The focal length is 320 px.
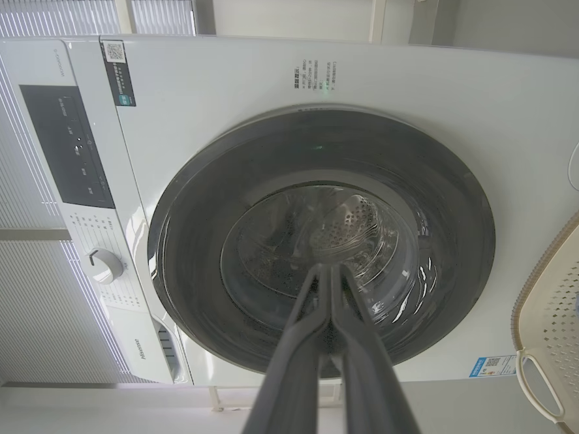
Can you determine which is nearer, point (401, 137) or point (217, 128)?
point (401, 137)

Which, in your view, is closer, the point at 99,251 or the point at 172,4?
the point at 99,251

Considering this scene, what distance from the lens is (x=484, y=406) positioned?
772mm

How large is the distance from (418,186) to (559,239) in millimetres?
215

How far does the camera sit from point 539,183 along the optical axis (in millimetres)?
400

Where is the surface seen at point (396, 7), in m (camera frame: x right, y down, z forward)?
(0.352, -0.693, 1.022)

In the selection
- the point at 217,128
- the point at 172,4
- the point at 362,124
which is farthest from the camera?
the point at 172,4

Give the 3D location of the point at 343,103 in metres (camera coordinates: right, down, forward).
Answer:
(0.061, -0.130, 0.365)

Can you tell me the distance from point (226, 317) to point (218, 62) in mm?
364

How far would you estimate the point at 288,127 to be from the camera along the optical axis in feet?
1.068

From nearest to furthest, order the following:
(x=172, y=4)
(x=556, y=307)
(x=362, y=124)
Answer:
(x=362, y=124) < (x=556, y=307) < (x=172, y=4)

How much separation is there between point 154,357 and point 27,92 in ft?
1.488

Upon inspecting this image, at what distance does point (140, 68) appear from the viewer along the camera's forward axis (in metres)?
0.356

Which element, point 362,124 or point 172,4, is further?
point 172,4

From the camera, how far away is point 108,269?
0.482 metres

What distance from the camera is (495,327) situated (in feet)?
1.748

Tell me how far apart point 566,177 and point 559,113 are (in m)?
0.096

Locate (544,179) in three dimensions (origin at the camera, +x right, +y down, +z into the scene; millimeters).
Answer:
(343, -50, 397)

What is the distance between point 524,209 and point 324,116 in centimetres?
32.6

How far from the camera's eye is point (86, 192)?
43.8 cm

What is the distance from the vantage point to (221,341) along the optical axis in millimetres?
524

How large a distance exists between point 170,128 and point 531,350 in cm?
60.1

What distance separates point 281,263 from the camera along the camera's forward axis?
0.522m
